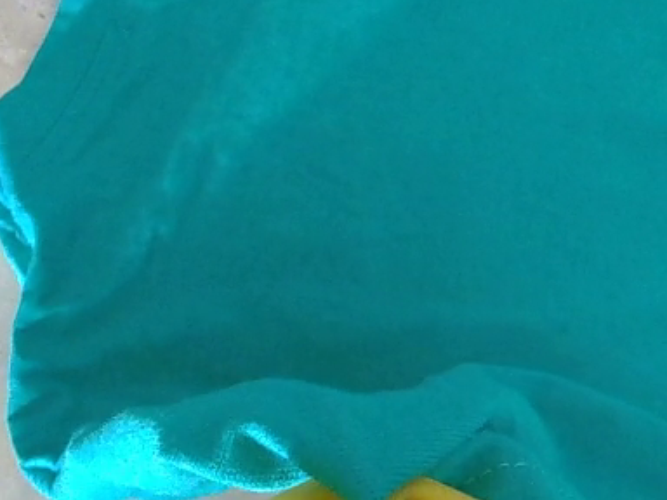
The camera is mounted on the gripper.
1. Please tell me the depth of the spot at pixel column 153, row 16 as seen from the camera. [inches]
8.8 in.
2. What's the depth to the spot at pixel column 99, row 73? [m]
0.217 m.
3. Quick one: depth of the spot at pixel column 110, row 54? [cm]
21.8 cm.
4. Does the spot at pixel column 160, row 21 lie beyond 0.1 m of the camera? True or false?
True.
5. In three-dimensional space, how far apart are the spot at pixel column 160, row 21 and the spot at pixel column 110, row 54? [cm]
2.0 cm.
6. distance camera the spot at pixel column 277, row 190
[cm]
23.1 cm.
